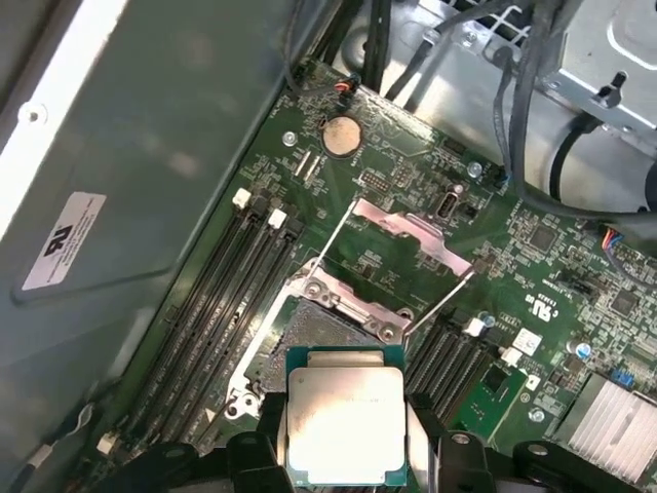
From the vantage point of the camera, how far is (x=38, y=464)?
0.598 feet

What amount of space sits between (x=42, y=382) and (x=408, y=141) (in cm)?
19.7

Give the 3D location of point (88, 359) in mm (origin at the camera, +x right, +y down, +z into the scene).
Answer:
(-105, 48, 179)

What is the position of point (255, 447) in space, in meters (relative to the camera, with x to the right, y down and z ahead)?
(-0.019, 0.051, 0.106)

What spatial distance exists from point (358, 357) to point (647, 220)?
0.168 meters

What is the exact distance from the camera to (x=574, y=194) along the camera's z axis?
0.233 meters

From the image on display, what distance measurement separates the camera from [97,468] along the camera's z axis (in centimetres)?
22.9

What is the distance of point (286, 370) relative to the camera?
0.501 feet

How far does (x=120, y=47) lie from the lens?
0.300 ft

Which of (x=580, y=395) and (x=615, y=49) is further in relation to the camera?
(x=580, y=395)

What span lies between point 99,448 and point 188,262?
106mm

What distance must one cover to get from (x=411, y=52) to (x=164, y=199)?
0.164 meters

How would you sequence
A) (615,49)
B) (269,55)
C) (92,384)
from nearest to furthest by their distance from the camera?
(615,49), (269,55), (92,384)

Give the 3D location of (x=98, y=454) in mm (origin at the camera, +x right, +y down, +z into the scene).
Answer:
(-129, 115, 228)

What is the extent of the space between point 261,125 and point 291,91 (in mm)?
24

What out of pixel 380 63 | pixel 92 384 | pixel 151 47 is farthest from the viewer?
pixel 380 63

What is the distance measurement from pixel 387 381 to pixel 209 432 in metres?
0.128

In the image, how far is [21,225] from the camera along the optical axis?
0.258ft

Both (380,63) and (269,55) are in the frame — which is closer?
(269,55)

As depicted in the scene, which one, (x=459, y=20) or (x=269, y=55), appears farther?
(x=459, y=20)

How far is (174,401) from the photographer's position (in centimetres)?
22.5

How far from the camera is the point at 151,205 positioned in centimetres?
15.2

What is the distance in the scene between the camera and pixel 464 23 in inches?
8.85
